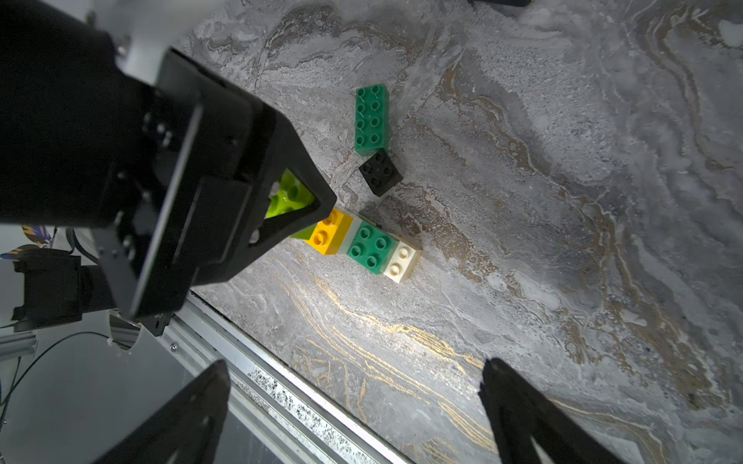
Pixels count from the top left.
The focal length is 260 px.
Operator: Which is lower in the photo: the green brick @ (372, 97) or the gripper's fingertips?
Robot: the gripper's fingertips
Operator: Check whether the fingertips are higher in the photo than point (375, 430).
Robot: yes
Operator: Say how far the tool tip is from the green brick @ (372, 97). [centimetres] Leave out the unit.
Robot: 25.3
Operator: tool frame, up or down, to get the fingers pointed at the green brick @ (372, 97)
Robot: up
